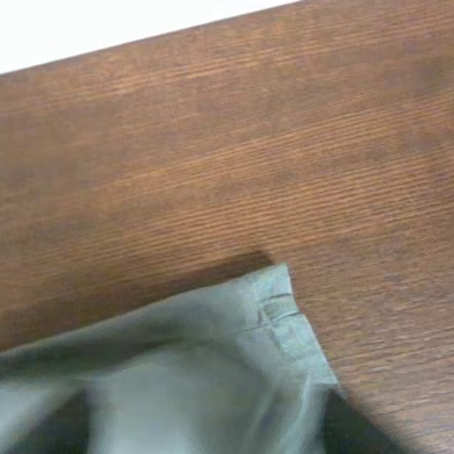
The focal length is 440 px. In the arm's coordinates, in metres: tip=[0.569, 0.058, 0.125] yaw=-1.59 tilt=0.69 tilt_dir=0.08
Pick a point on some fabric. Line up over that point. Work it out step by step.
Fabric: pixel (169, 398)
Where the gripper would land: (226, 379)
Offset right in the picture ≈ -0.027 m
Offset up in the picture ≈ -0.009 m
Picture right, in the arm's axes = (cos(yaw), sin(yaw)) = (cos(-1.59), sin(-1.59)) = (-0.019, -1.000)
Picture up, in the arm's axes = (-sin(yaw), cos(yaw)) = (1.000, -0.019)
Move = offset right * picture right + offset up * picture up = -0.027 * (-0.019, -1.000) + (-0.009) * (1.000, -0.019) = (-0.008, 0.027) m
Target = tip + move = (0.569, 0.058) + (-0.008, 0.027) = (0.561, 0.085) m
Distance to move = sqrt((-0.008)^2 + 0.027^2) = 0.028 m
Already lined up (within 0.02 m)? 0.028 >= 0.02, so no
